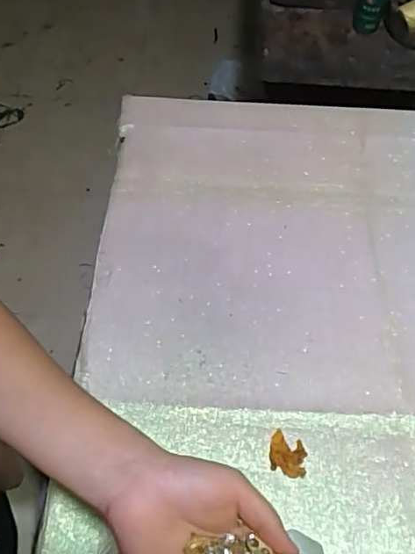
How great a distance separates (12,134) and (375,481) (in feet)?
4.999

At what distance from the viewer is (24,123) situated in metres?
1.670

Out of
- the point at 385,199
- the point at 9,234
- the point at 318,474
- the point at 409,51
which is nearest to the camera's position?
the point at 318,474

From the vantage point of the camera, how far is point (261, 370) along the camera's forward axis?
557 mm

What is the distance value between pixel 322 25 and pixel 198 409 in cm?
63.4

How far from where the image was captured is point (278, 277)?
61.4cm

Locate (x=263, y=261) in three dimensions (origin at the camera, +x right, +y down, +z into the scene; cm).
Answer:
(6.5, -1.9, 62.2)

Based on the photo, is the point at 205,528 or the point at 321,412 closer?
the point at 205,528

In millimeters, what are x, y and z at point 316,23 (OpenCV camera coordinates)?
(175, -408, 825)

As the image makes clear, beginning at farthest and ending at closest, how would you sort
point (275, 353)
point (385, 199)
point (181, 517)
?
point (385, 199) → point (275, 353) → point (181, 517)

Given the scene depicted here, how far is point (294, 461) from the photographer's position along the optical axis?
513 mm

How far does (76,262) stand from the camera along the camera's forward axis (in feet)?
4.592

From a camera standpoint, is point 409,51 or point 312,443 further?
point 409,51

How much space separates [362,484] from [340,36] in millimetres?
643

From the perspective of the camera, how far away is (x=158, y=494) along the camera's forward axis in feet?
1.105

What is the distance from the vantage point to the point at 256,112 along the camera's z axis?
0.728 m

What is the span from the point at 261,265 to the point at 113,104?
4.119 feet

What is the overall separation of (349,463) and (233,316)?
0.179 meters

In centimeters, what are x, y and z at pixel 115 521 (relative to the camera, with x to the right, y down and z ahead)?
(-5.6, 14.5, 33.8)

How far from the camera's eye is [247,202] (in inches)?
26.15

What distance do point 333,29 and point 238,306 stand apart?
51.1 centimetres

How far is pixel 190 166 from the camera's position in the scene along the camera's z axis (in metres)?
0.682

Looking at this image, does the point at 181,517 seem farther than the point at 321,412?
No
